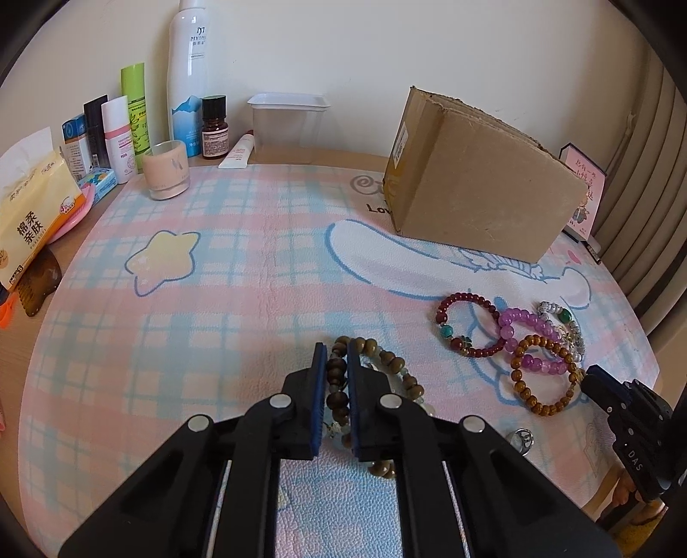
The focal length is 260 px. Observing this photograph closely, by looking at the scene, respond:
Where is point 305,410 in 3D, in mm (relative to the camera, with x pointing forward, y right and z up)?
(77, -11, -39)

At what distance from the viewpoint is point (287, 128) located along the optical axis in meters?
0.308

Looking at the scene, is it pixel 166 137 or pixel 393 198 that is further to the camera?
pixel 166 137

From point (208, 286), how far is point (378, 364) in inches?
4.37

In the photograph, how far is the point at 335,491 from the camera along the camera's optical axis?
0.296 feet

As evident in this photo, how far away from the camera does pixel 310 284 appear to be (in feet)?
0.542

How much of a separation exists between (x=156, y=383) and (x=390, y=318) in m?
0.139

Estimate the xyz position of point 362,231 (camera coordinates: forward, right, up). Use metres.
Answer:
(0.211, 0.019, 0.047)

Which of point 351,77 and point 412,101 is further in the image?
point 351,77

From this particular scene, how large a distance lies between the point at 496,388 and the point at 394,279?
103 millimetres

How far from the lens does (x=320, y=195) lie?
0.237 meters

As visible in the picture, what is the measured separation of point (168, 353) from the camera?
11.6 cm

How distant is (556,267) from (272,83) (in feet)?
1.465

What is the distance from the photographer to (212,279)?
0.154 metres

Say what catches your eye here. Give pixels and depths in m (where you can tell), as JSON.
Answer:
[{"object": "cup", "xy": [167, 169], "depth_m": 0.182}, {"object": "clear plastic tub", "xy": [287, 125]}, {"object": "brown wooden bead bracelet", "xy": [336, 377]}, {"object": "pale bead bracelet", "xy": [424, 403]}, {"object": "tissue pack", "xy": [30, 206]}]

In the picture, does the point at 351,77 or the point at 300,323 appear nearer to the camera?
the point at 300,323

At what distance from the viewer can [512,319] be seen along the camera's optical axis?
16.4 centimetres

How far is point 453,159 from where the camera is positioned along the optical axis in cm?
15.8
